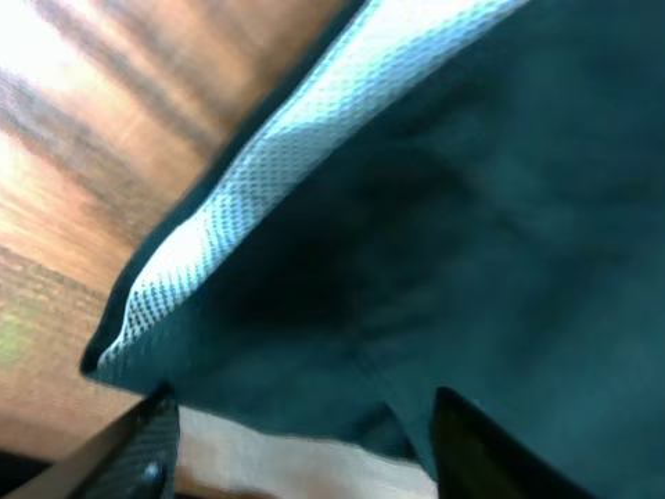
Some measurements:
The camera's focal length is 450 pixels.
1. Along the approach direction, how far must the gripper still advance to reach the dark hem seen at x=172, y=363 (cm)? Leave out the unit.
2.5
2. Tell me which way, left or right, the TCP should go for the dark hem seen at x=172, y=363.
left
